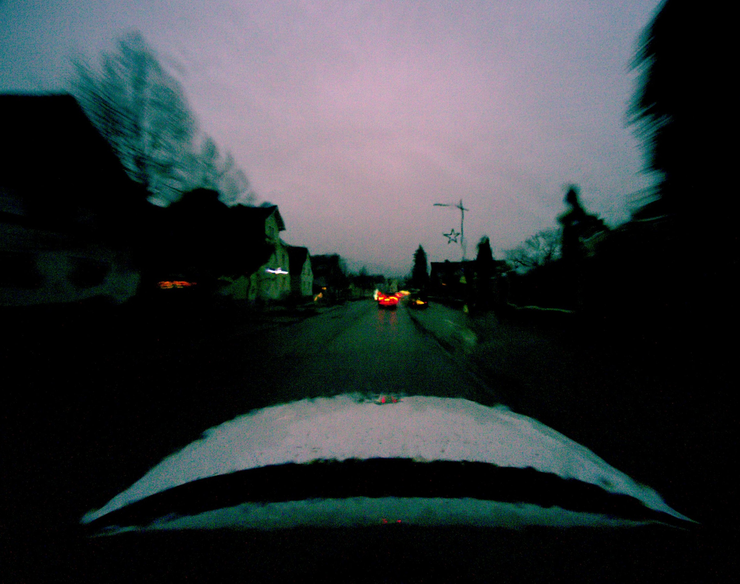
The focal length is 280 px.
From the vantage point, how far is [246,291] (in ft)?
100

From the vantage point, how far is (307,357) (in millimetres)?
6678

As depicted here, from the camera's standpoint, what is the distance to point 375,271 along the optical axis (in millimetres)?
48426

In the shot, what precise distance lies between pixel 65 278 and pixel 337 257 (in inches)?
1456

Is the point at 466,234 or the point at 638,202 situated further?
the point at 466,234

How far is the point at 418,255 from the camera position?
2364 inches

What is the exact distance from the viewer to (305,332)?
35.7 feet

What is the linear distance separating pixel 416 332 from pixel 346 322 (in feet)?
17.4

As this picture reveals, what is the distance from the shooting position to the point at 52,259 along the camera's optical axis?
12462mm

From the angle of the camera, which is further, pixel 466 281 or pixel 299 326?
pixel 466 281

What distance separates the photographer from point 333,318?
58.4 ft

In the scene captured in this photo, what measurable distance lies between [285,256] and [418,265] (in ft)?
95.3

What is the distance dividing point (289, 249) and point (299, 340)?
35768mm

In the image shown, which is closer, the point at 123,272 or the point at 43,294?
the point at 43,294

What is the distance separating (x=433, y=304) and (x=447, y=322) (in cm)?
1368

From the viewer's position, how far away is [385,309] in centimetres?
2755

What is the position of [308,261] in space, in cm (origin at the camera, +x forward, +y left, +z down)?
(5197, 1256, -529)

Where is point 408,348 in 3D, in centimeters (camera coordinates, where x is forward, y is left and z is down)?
(763, -93, 158)

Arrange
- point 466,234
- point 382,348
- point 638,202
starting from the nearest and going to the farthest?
point 638,202
point 382,348
point 466,234

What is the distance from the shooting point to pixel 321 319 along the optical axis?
17.4 meters

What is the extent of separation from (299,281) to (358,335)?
3971cm

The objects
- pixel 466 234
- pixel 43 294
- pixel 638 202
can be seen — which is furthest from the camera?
pixel 466 234

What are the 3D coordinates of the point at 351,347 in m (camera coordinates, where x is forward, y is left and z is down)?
(7.77, 0.65, 1.59)
